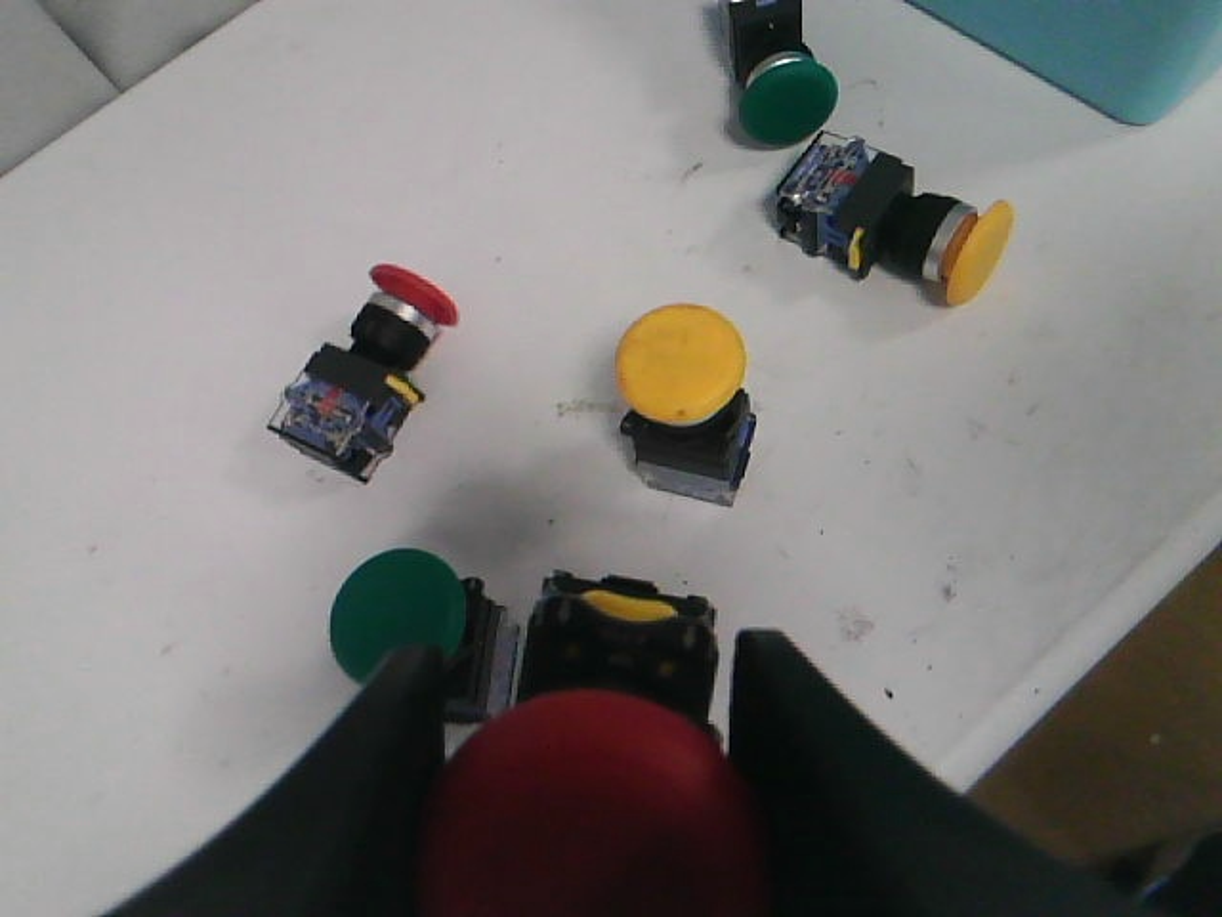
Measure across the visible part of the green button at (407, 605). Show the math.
Physical size ≈ 3.6 cm
Opposite edges: (332, 629), (463, 589)
Size in the image = √((463 − 332)² + (629 − 589)²) = 137 px
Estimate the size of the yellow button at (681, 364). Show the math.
Physical size ≈ 3.4 cm
Opposite edges: (617, 364), (745, 364)
Size in the image = 745 − 617 = 128 px
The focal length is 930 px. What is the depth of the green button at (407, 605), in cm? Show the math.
Distance = focal length × physical size / size in the image = 930 × 3.6 / 137 = 24.4 cm
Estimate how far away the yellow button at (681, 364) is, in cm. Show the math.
Distance = focal length × physical size / size in the image = 930 × 3.4 / 128 = 24.7 cm
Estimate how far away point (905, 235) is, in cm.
31.0
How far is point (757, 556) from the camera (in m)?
0.30
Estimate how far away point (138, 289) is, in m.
0.40
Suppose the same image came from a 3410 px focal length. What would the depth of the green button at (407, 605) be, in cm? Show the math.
Distance = focal length × physical size / size in the image = 3410 × 3.6 / 137 = 89.6 cm
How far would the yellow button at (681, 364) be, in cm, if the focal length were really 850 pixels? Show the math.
Distance = focal length × physical size / size in the image = 850 × 3.4 / 128 = 22.6 cm
